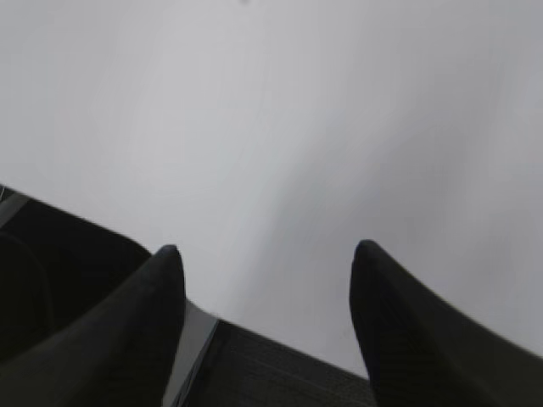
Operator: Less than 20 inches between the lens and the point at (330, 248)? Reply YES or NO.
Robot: YES
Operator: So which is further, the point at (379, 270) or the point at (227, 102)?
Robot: the point at (227, 102)
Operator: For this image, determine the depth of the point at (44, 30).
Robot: approximately 8.6 inches
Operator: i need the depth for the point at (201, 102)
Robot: approximately 8.8 inches
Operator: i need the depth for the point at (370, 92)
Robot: approximately 8.6 inches
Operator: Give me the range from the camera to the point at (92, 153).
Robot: approximately 9.0 inches
